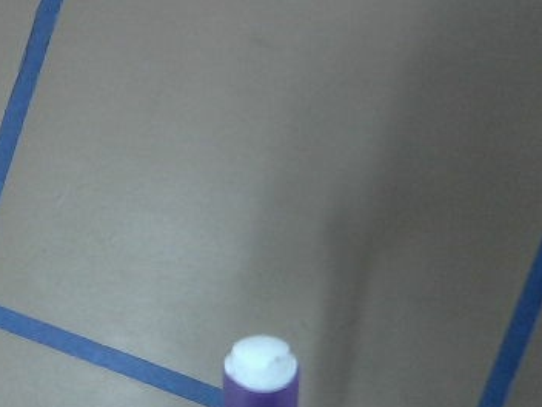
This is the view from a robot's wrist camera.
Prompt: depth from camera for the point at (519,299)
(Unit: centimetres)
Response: Approximately 31.2 centimetres.

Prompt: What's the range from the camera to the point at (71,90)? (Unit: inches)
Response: Roughly 12.3 inches from the viewpoint.

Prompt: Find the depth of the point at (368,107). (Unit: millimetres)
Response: 311 millimetres or so.

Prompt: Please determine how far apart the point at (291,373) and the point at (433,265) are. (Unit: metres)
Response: About 0.179 metres, straight-line.

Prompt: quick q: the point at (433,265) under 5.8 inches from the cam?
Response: Nope

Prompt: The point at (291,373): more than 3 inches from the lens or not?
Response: Yep

